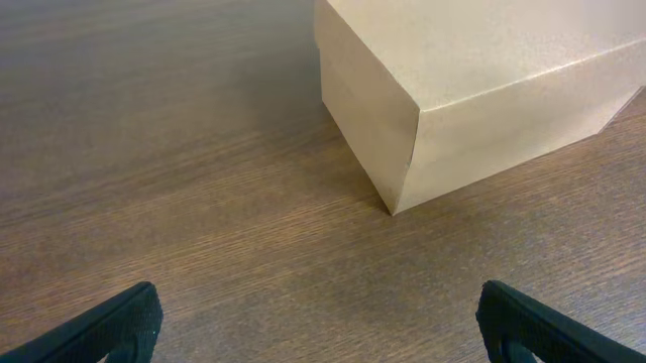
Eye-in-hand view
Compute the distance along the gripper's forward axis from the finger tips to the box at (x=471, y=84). 9.1 cm.
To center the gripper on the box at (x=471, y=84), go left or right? Right.
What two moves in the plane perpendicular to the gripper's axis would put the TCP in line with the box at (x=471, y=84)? 7.2 cm right, then 4.6 cm up.
